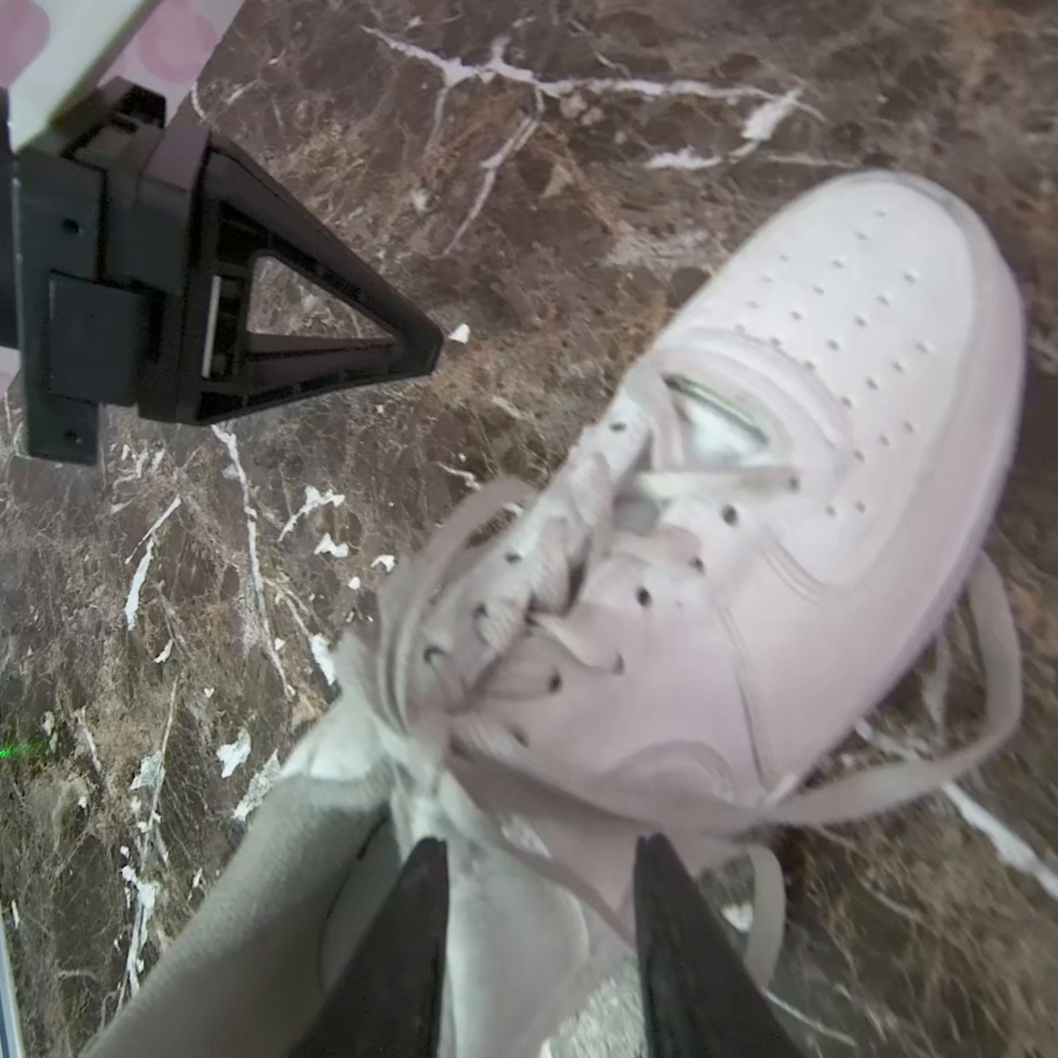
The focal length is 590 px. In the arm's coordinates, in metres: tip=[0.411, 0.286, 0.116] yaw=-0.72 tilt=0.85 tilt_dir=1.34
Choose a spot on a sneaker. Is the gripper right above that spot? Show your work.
Sneaker: pixel (750, 549)
Spot straight below the gripper: (586, 841)
Error right in the picture: about 0.031 m
Error up in the picture: about 0.054 m
Picture right, in the arm's axes = (cos(yaw), sin(yaw)) = (cos(-0.72), sin(-0.72)) = (0.752, -0.659)
Picture up, in the arm's axes = (-sin(yaw), cos(yaw)) = (0.659, 0.752)
Move = error right * picture right + error up * picture up = 0.031 * (0.752, -0.659) + 0.054 * (0.659, 0.752) = (0.059, 0.020) m
New position = tip + move = (0.411, 0.286) + (0.059, 0.020) = (0.470, 0.306) m
Distance to move = sqrt(0.059^2 + 0.020^2) = 0.062 m
Lined up (within 0.02 m)? 0.062 >= 0.02, so no
